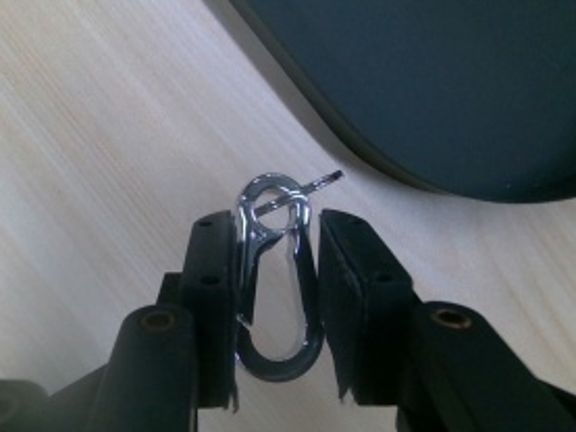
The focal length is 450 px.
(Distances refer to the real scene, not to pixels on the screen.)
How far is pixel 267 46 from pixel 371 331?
129 millimetres

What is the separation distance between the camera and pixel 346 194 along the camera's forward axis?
182 mm

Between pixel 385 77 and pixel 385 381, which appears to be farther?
pixel 385 77

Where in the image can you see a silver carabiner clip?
(248, 227)

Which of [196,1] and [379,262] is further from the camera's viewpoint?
[196,1]

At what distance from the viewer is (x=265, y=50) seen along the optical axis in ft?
0.573

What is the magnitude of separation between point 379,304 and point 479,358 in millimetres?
18

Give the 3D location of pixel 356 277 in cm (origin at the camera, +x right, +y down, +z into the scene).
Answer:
(1.2, 1.1, 8.2)

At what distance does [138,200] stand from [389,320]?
4.94 inches

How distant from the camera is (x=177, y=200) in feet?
0.578

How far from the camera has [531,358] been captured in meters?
0.194

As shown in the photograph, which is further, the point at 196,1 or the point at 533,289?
the point at 533,289

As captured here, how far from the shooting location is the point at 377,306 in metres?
0.078

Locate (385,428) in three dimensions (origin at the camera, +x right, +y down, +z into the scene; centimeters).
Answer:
(4.0, 8.9, 19.1)

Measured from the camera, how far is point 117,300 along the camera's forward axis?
0.177 meters

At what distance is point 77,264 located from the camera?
0.175m

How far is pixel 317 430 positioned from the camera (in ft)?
0.621

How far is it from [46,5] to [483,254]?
0.647ft
